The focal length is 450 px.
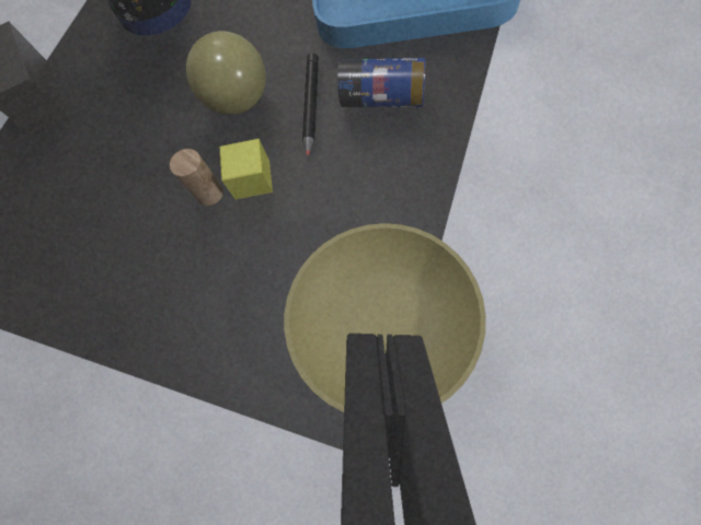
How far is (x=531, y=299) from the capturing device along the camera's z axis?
278 mm

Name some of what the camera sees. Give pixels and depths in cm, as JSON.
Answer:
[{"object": "battery", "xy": [381, 82], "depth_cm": 31.3}, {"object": "ball", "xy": [226, 72], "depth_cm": 30.6}, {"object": "bowl", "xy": [383, 300], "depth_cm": 28.4}, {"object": "block", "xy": [245, 168], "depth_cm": 30.1}, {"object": "cylinder", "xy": [196, 176], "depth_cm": 29.4}, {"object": "pen", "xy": [310, 101], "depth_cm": 33.9}]

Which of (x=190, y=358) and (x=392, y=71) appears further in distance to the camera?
(x=392, y=71)

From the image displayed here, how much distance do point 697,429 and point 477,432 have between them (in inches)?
4.62

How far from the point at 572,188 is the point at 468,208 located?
70 mm

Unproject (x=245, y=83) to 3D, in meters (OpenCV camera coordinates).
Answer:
(-0.073, -0.126, 0.315)

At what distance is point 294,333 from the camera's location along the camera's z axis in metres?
0.264

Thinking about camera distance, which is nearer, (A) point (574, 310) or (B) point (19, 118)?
(A) point (574, 310)

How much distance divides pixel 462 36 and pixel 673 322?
255 millimetres

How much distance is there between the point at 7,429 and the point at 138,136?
22.4 centimetres

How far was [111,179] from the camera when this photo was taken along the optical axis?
34.5cm

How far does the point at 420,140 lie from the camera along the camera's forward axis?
327mm

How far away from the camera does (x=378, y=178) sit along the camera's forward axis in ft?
1.049

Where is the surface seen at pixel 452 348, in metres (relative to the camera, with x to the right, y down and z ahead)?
(0.060, 0.050, 0.262)

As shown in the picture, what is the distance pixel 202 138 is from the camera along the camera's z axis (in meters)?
0.349

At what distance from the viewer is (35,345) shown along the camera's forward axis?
30.3cm

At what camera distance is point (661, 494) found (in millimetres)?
235

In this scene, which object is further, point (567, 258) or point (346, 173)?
point (346, 173)
